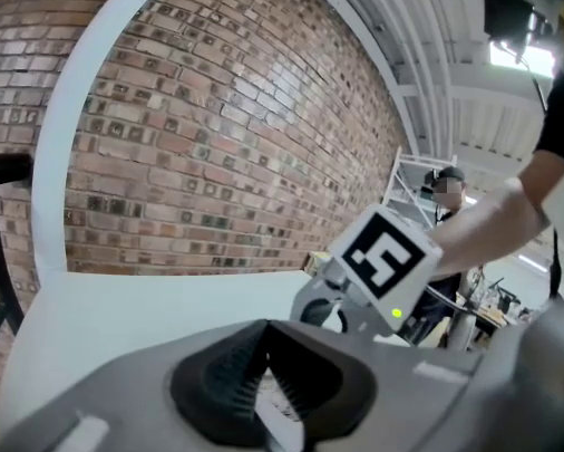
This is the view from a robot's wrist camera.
How far is the brick wall at (x=231, y=122) from me, looking through this camera? (Unit: centimeters)
55.7 centimetres
Is pixel (x=348, y=146) nearer to the camera than pixel (x=356, y=188), or the other way round?
pixel (x=348, y=146)
I need to know if pixel (x=109, y=213) is closer than 18 centimetres to the camera. True or false?
false
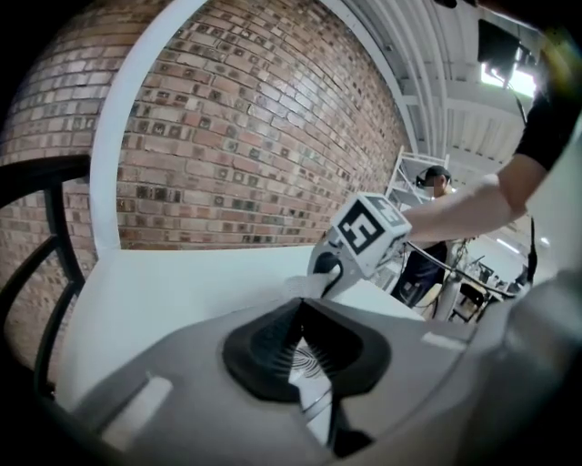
How far is pixel (x=265, y=235) from me, looking through this camera? (Unit: centimeters)
75.8 centimetres
Is pixel (x=381, y=171) nearer to the camera than the brick wall at (x=237, y=137), or the other way round?
the brick wall at (x=237, y=137)
I need to know if pixel (x=294, y=116) is closer than 30 centimetres to the camera. True or false?
false
